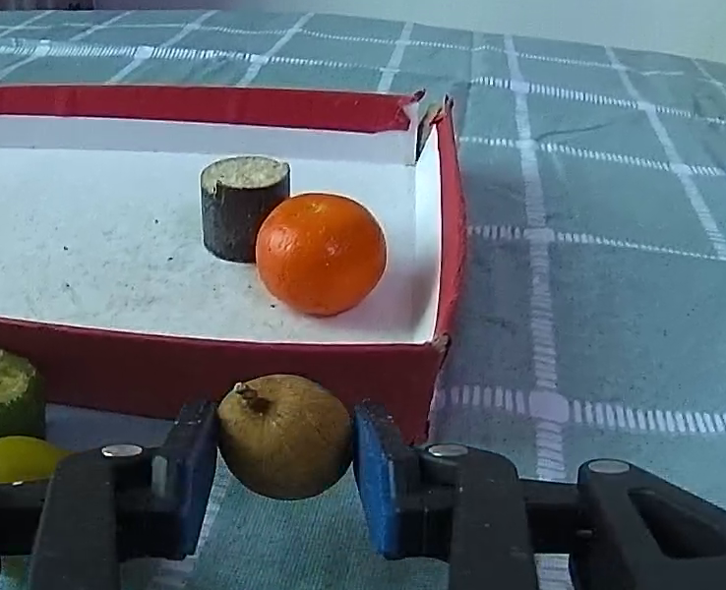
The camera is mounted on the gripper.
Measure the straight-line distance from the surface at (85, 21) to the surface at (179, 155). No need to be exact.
Around 14 inches.
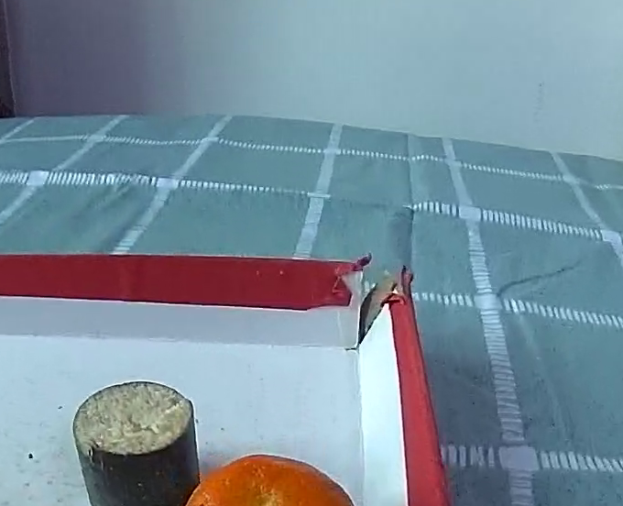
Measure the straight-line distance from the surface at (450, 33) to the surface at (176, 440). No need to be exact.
Around 36 inches.
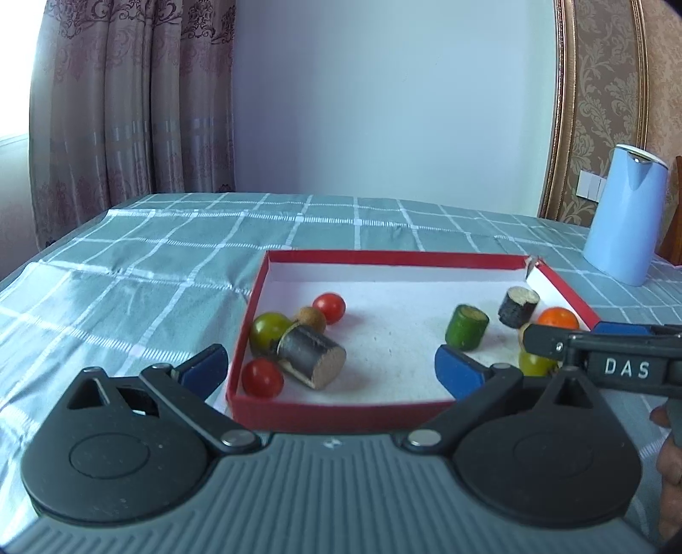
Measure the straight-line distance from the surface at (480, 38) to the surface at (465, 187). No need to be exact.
Around 22 inches.
